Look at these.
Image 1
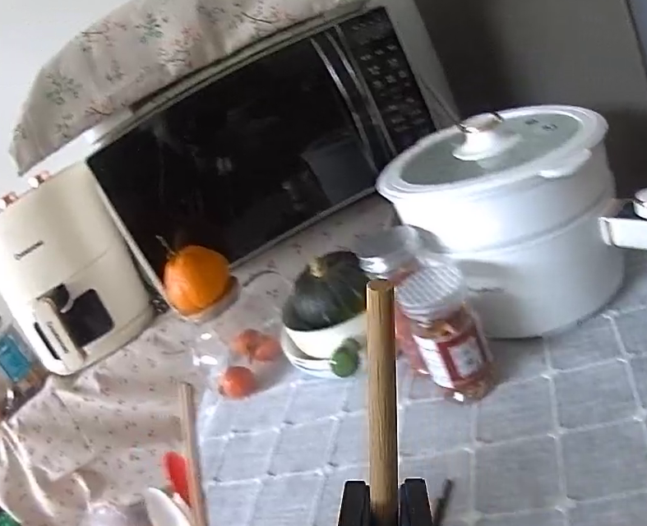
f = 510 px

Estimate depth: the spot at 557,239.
401 millimeters.
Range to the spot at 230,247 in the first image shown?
686 millimeters.
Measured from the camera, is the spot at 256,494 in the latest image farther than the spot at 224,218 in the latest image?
No.
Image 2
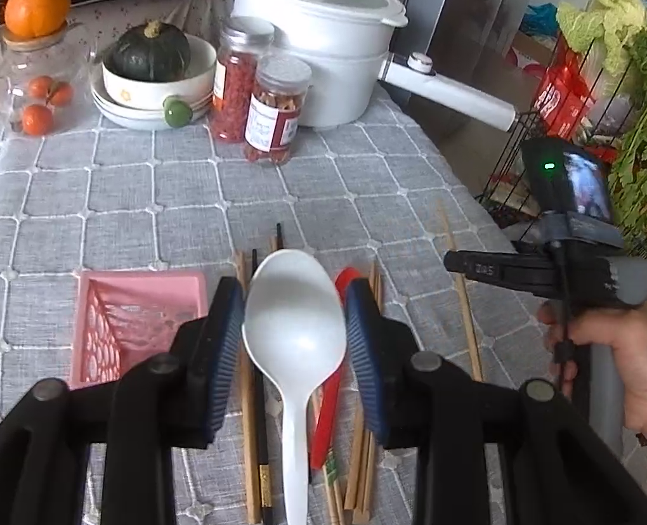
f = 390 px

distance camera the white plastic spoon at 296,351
140 millimeters.
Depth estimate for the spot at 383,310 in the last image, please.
357 millimeters.
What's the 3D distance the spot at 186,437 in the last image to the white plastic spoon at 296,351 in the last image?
72 millimeters.
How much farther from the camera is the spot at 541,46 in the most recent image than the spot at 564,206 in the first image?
1592 millimeters.
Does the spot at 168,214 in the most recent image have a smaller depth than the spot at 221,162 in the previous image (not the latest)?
Yes.
